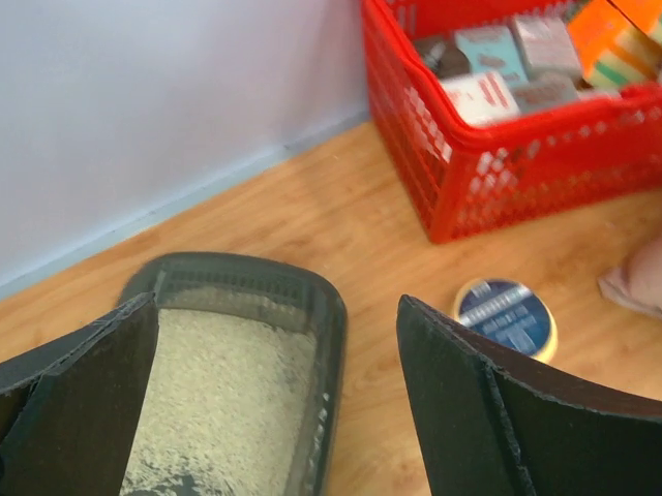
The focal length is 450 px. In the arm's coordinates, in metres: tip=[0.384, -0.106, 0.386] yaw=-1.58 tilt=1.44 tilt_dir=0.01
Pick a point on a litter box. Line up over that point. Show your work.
Litter box: pixel (273, 293)
Spot straight below the gripper: (328, 448)
Offset right in the picture ≈ -0.053 m
Offset up in the picture ≈ 0.161 m
Picture right, in the arm's axes = (cos(yaw), sin(yaw)) = (cos(-1.58), sin(-1.58)) = (-0.009, -1.000)
Picture up, in the arm's axes = (-sin(yaw), cos(yaw)) = (1.000, -0.009)
Move = offset right × picture right + offset up × picture up = -0.053 × (-0.009, -1.000) + 0.161 × (1.000, -0.009) = (0.161, 0.052) m
Goal = tip + move = (0.384, -0.106) + (0.161, 0.052) = (0.545, -0.054) m
Length of the move = √(0.161² + 0.052²) = 0.169 m
Lined up already (within 0.02 m)? 0.169 ≥ 0.02, so no
